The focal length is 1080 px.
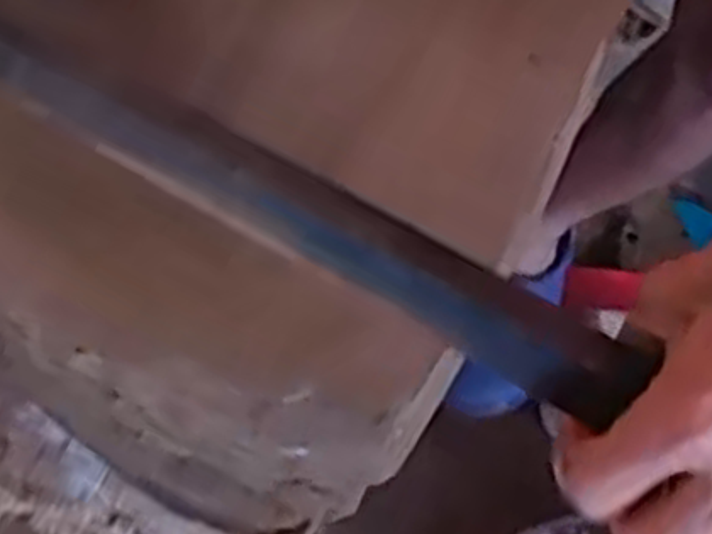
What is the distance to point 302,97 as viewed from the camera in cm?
56.0

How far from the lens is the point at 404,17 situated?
58.7cm

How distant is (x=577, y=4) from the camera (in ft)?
1.989

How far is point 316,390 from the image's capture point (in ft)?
1.770

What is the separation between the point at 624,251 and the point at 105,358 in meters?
0.732

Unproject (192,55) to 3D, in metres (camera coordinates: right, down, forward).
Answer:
(-0.086, -0.111, 0.555)

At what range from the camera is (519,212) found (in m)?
0.563

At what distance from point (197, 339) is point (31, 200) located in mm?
110

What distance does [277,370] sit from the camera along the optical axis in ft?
1.771

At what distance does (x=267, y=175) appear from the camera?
1.366 ft

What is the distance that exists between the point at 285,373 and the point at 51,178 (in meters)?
0.153

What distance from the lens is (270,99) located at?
554 millimetres

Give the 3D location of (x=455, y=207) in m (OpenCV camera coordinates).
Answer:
(0.050, -0.031, 0.561)

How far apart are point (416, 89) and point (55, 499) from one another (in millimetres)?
651

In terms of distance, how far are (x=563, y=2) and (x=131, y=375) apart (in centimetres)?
31.1

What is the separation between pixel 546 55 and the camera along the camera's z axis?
59.4 centimetres

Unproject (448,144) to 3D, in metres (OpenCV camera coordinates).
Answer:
(0.048, -0.065, 0.573)
